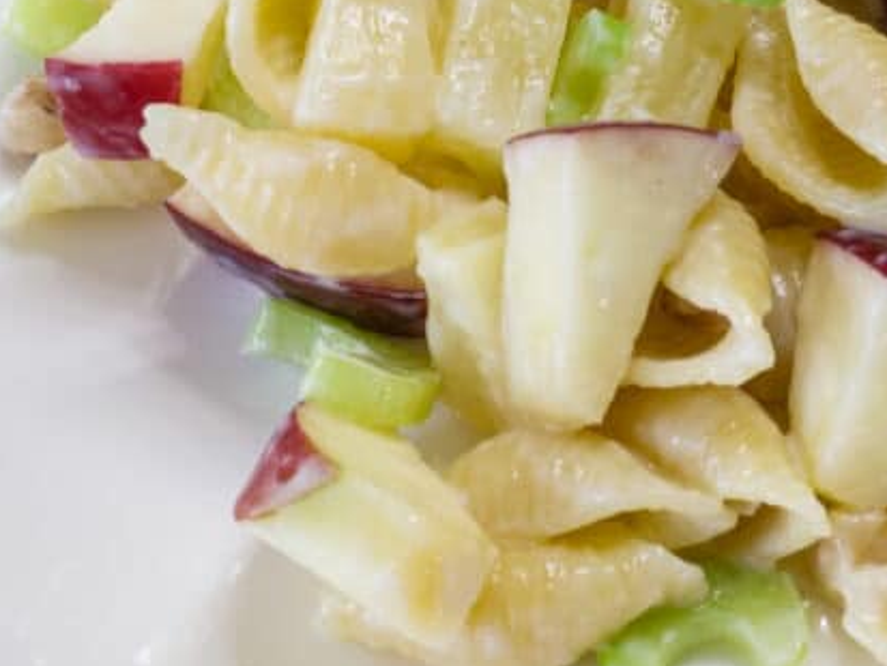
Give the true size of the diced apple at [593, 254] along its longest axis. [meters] 0.028 m.
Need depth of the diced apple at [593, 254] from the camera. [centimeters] Looks like 32.4 cm.
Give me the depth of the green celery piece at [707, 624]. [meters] Around 0.324 m.
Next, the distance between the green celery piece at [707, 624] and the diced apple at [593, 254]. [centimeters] About 3.4 cm apart.
